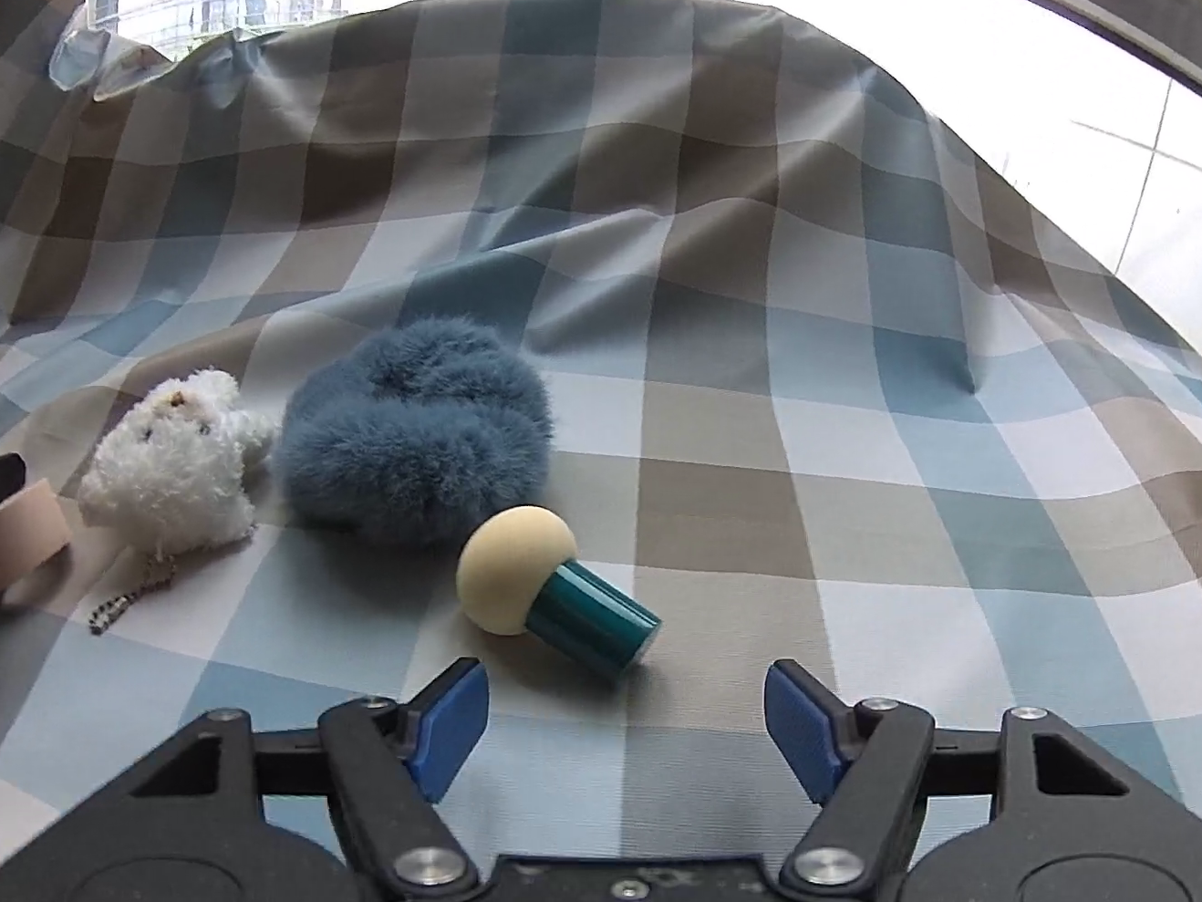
For a vector drawn from the white plush toy to the teal handle in image coordinates, does its horizontal component point left or right?
A: right
B: left
A
Is the teal handle less likely than the white plush toy to fit entirely within the robot hand?
A: yes
B: no
B
In the camera image, which way does the gripper travel when it goes straight from the white plush toy over to the blue fluffy scrunchie: left or right?
A: left
B: right
B
A puck slides from the checked cloth at (799,471) horizontally toward the right border of the image. Will it go over the image's central vertical line?
A: no
B: yes
A
Which would be more likely to stick out past the edges of a small coaster if placed on it, the teal handle or the blue fluffy scrunchie?
A: the blue fluffy scrunchie
B: the teal handle
A
Which side of the image has the blue fluffy scrunchie in it, left or right?
A: right
B: left
B
